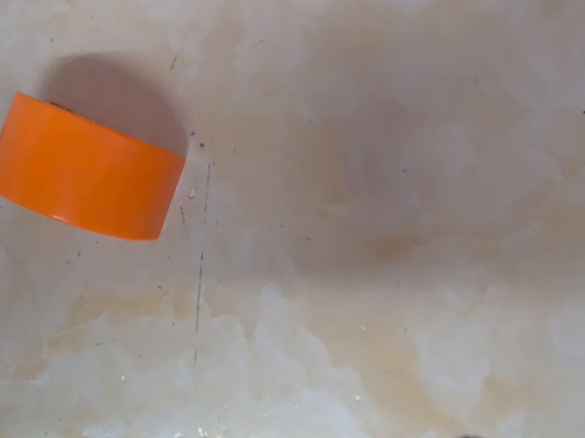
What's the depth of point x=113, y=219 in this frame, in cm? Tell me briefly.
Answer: Point x=113, y=219 sits about 18.2 cm away.
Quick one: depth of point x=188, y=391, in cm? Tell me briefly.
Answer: About 20.5 cm.
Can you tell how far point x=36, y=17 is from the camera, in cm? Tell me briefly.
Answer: It's roughly 21.3 cm from the lens.
